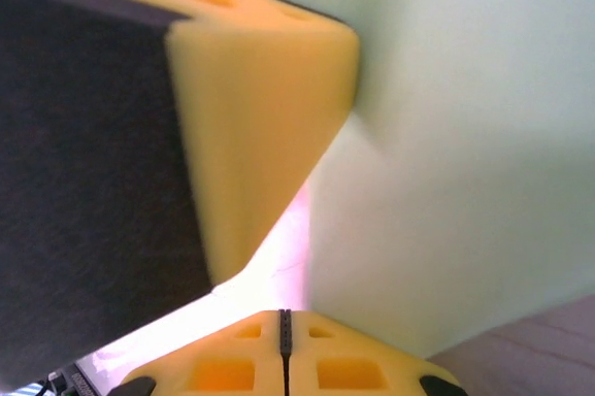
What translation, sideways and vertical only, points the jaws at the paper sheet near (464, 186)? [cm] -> 3 right / 4 up
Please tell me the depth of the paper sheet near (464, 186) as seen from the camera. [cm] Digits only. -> 6
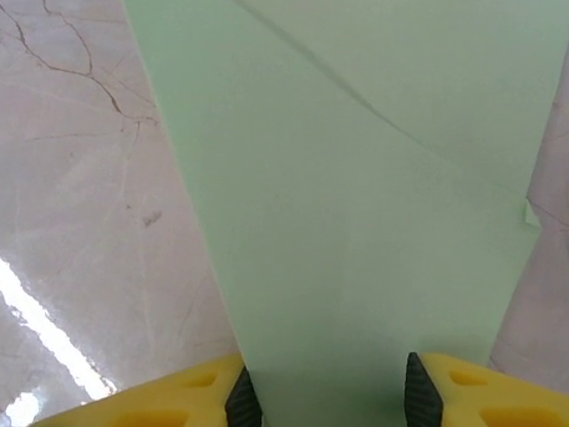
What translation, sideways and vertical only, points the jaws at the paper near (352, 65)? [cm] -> 0 right / 5 up
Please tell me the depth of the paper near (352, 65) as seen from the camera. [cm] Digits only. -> 12
